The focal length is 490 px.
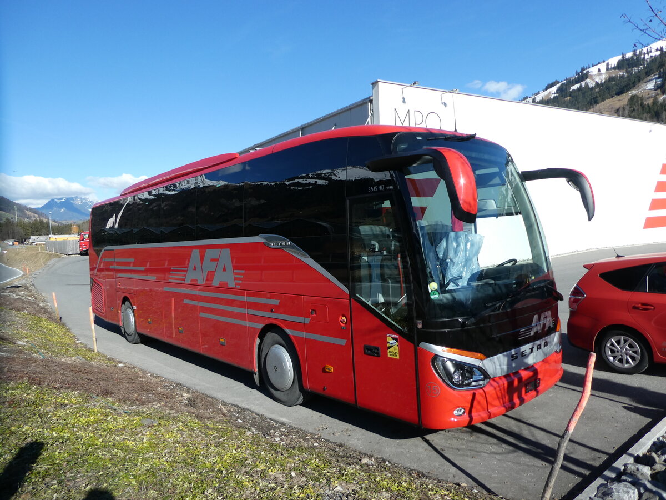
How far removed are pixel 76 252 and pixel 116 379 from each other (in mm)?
69275

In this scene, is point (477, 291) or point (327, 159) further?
point (327, 159)

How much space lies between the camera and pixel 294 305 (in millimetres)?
6254

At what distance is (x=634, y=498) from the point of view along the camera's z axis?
3488 mm

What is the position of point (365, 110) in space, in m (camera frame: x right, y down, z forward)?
(1.26, -5.38, 18.78)

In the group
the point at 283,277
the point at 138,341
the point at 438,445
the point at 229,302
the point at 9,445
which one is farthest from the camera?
the point at 138,341

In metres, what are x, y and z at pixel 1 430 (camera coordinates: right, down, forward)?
(-3.02, 1.64, 4.43)

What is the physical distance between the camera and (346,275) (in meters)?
5.47

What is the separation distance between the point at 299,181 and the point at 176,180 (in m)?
4.48

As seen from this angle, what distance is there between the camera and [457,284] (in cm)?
473

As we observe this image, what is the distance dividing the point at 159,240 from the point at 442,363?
713 centimetres

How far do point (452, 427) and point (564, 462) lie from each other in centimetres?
111

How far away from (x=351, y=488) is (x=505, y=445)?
2.01 m

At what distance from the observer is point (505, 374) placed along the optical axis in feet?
16.2

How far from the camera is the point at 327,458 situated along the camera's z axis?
15.5 feet

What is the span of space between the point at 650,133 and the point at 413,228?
35315mm

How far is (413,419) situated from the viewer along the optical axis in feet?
15.8

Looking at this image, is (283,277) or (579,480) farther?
(283,277)

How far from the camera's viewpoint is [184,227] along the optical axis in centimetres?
894

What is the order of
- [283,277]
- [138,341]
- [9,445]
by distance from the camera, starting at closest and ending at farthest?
[9,445], [283,277], [138,341]

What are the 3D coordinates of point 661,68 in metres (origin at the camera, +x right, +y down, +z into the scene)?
(9.16, -5.06, 13.55)

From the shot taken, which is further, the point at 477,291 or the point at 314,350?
the point at 314,350

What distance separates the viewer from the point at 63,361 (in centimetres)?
820
